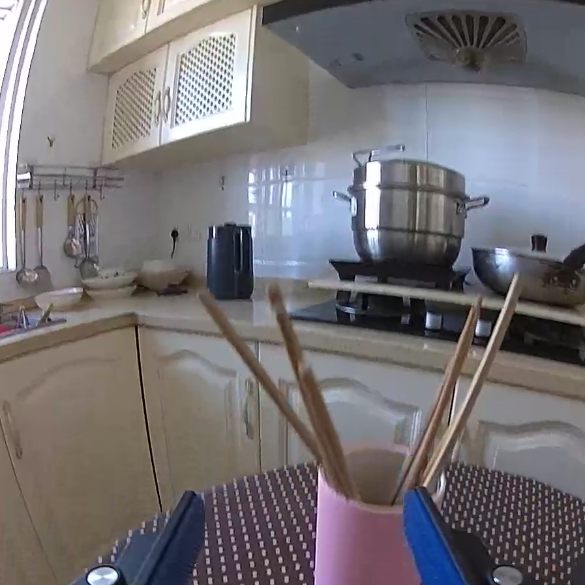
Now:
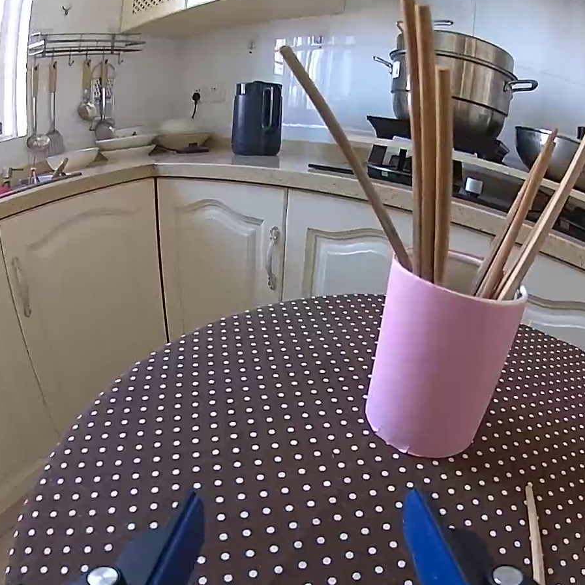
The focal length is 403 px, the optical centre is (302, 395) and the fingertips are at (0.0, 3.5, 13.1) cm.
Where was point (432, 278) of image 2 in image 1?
[349, 495]
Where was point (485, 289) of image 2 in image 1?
[407, 483]
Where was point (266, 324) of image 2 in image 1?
[230, 502]
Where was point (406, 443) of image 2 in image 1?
out of view
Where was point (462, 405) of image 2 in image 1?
out of view
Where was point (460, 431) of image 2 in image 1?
out of view
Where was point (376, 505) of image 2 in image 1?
out of view
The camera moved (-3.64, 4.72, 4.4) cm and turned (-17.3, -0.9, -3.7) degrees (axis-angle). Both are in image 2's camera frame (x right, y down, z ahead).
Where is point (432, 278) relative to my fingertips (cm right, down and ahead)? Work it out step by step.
Same point in image 1: (349, 495)
Lens distortion: too large to triangulate
Depth ≈ 18.5 cm
Right of the camera ≈ 6.4 cm
Down from the camera ≈ -5.7 cm
From the fingertips = (right, down, depth) - fingertips = (6.4, -5.7, 18.5) - (0.0, 3.5, 13.1) = (6.4, -9.2, 5.4) cm
Would the fingertips close on that exact spot? no
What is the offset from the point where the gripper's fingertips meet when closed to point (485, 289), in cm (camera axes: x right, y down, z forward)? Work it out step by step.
Same point in image 1: (407, 483)
Lens distortion: too large to triangulate
Depth ≈ 21.8 cm
Right of the camera ≈ 11.0 cm
Down from the camera ≈ -6.4 cm
From the fingertips = (right, down, depth) - fingertips = (11.0, -6.4, 21.8) - (0.0, 3.5, 13.1) = (11.0, -9.9, 8.7) cm
Would the fingertips close on that exact spot? no
